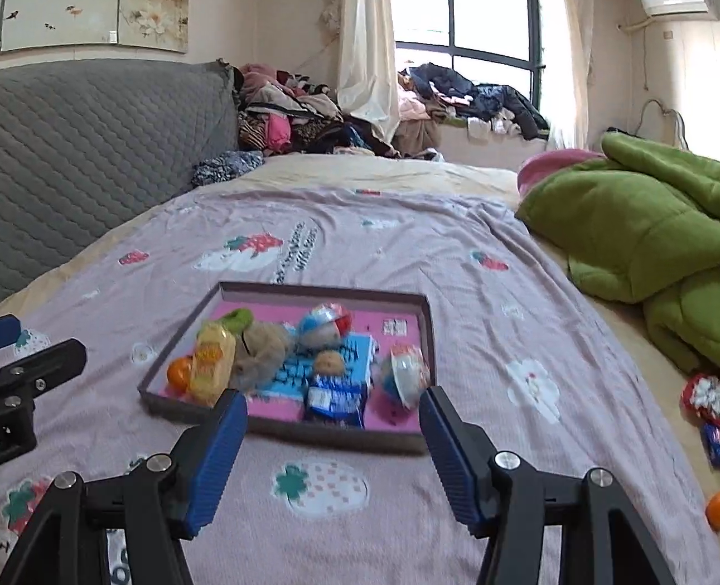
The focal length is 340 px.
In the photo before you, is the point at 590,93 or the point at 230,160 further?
the point at 590,93

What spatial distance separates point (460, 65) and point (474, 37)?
372 millimetres

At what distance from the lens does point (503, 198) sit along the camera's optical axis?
1.060m

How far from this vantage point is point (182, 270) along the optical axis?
22.04 inches

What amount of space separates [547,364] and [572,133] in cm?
265.5

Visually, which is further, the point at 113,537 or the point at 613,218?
the point at 613,218

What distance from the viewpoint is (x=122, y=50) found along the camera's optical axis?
90.7 centimetres

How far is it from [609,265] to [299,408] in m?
0.599

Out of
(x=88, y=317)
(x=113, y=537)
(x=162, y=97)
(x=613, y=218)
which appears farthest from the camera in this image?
(x=162, y=97)

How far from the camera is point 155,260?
59.0 centimetres

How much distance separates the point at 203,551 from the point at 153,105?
1.357 metres

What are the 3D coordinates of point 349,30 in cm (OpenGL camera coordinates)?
(-3.6, 191.5, -196.1)

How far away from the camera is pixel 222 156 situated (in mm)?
1408

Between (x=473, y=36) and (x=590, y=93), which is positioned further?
(x=473, y=36)

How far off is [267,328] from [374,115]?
2.237 m

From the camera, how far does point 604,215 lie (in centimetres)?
52.9

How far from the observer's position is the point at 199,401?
0.998 feet

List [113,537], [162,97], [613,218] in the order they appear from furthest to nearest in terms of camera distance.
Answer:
[162,97] → [613,218] → [113,537]

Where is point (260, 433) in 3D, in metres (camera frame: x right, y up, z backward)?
(-0.092, -0.132, -0.292)

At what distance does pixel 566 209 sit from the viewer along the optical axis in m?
0.633

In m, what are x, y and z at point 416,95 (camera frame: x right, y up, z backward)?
(0.490, 1.615, -2.458)

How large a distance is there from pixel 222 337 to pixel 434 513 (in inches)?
10.23

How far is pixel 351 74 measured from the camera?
2.144m
